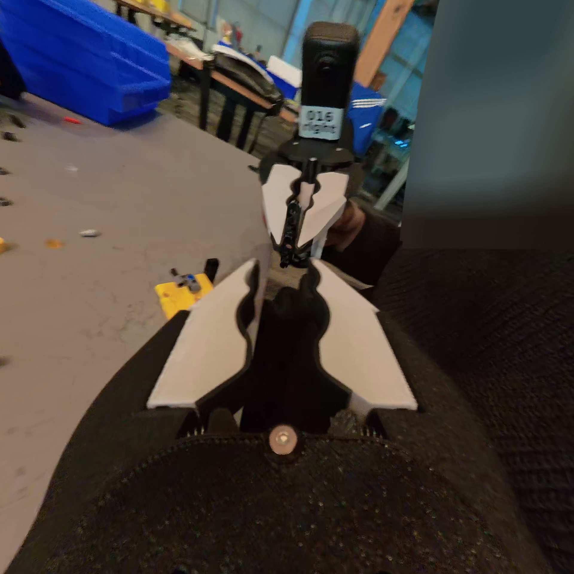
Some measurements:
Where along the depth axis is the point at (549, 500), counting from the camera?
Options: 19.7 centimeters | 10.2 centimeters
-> 10.2 centimeters
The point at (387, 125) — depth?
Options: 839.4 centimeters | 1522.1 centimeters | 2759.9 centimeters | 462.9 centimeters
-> 462.9 centimeters
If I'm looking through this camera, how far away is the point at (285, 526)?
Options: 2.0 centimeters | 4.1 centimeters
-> 4.1 centimeters
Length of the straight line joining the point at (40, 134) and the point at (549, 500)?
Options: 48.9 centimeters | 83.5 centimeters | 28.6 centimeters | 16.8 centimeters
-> 48.9 centimeters
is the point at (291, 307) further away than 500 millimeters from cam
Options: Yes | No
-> No
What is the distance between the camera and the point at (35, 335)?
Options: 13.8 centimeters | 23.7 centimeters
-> 13.8 centimeters
